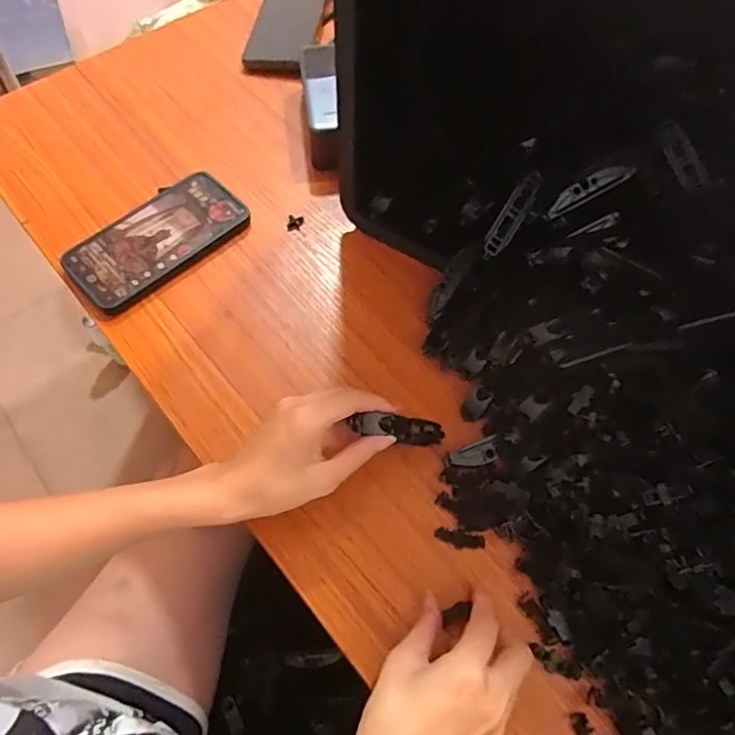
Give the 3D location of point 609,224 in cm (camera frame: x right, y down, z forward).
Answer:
(20.7, -12.2, 48.4)

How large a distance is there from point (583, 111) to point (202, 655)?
0.704m

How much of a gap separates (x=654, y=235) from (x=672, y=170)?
71 millimetres

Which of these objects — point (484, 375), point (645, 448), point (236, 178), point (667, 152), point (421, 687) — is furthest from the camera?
point (236, 178)

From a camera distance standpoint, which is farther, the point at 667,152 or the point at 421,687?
the point at 667,152

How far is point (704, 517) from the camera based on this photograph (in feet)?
1.192

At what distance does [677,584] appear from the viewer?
1.170 feet

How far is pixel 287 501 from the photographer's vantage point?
1.199 feet

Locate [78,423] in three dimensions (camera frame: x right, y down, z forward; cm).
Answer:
(-57.8, 11.3, 113.3)

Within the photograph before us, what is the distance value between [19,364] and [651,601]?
123.7 centimetres

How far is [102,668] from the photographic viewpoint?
1.698ft

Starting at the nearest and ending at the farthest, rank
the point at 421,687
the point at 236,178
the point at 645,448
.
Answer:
the point at 421,687 < the point at 645,448 < the point at 236,178

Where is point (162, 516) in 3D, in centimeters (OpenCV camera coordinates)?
(-12.9, 9.4, 35.7)

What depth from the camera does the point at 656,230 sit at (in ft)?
1.594

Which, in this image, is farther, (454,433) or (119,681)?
(119,681)

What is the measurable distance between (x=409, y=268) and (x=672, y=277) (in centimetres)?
22.0

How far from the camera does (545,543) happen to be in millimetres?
379

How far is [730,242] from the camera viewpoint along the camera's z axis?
0.491 metres

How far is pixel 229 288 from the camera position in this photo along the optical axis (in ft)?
1.653

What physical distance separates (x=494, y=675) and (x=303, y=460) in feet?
0.545

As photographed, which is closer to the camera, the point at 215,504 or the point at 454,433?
the point at 215,504

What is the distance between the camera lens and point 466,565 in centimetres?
40.0

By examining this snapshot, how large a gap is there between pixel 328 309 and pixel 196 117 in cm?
28.3
